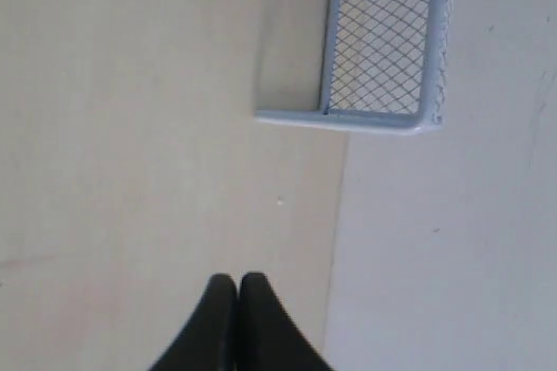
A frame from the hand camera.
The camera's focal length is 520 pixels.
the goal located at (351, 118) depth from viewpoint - 12 in.
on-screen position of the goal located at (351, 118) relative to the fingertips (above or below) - Above.
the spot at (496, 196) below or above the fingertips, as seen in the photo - Above.
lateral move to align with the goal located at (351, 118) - Right: 3 in.
